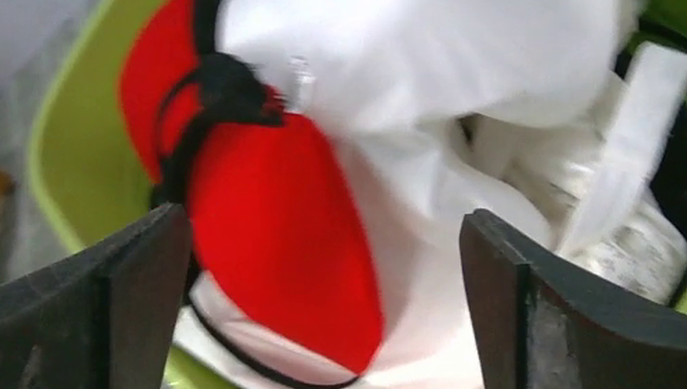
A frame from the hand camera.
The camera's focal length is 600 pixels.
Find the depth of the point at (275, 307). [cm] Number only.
22.5
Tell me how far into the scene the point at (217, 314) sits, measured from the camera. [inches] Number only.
11.0
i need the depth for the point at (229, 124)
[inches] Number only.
8.0
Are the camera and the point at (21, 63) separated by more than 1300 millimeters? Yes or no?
No
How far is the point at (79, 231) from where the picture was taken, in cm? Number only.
33.2
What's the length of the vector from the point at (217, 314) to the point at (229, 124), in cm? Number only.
11.0
